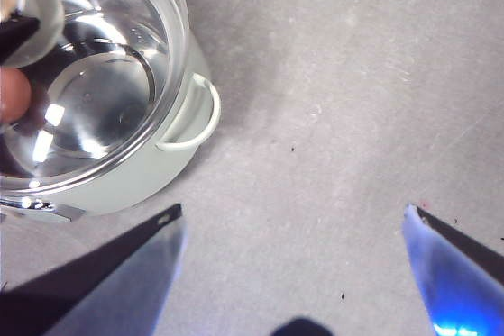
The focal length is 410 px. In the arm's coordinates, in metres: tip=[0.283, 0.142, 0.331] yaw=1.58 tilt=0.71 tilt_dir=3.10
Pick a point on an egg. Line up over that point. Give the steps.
Egg: pixel (13, 96)
Where the gripper would land: (277, 258)
Error right in the image ≈ -0.260 m
Error up in the image ≈ 0.142 m
Image right, in the arm's axes = (cos(yaw), sin(yaw)) = (cos(1.58), sin(1.58)) = (-0.009, 1.000)
Image up, in the arm's axes = (-sin(yaw), cos(yaw)) = (-1.000, -0.009)
Move = error right × image right + error up × image up = -0.260 × (-0.009, 1.000) + 0.142 × (-1.000, -0.009) = (-0.140, -0.261) m
Goal = tip + move = (0.283, 0.142) + (-0.140, -0.261) = (0.143, -0.119) m
Distance to move = √((-0.140)² + (-0.261)²) = 0.296 m
Lined up before the move (within 0.02 m)? 0.296 ≥ 0.02, so no
